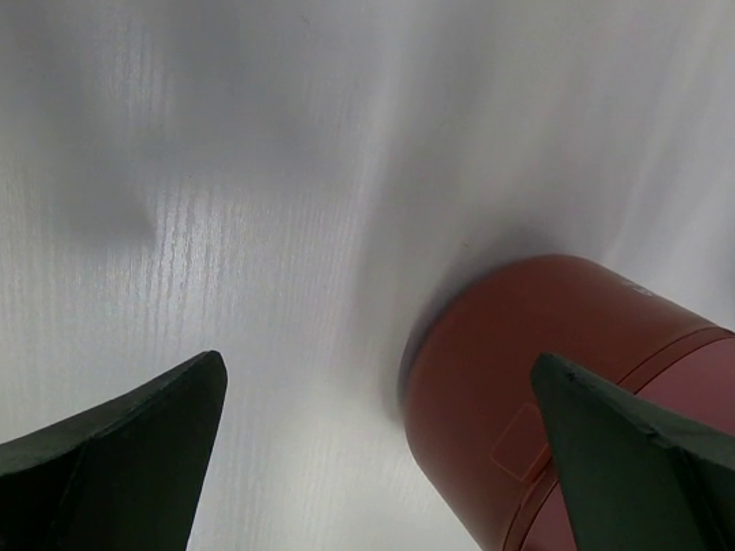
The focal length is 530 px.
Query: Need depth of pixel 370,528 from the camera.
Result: 31.1 cm from the camera.
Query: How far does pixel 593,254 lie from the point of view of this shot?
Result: Looks like 29.5 cm.
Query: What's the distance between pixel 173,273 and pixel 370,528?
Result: Somewhere around 21.0 cm.
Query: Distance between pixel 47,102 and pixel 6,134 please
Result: That's roughly 1.3 cm.
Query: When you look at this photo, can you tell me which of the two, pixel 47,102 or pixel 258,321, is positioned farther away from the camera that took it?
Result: Farther: pixel 258,321
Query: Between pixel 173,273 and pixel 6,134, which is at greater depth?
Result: Looks like pixel 173,273.
